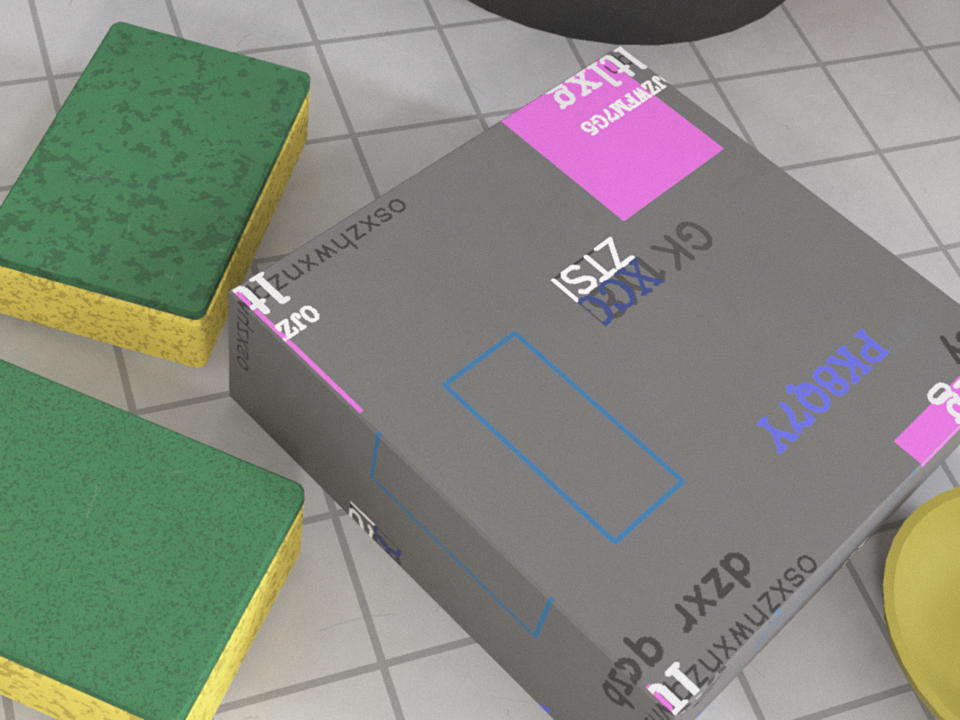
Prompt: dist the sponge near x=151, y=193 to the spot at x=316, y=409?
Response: 93 millimeters.

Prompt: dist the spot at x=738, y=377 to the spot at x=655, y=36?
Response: 196 millimeters.

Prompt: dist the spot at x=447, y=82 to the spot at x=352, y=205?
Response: 71 millimeters.

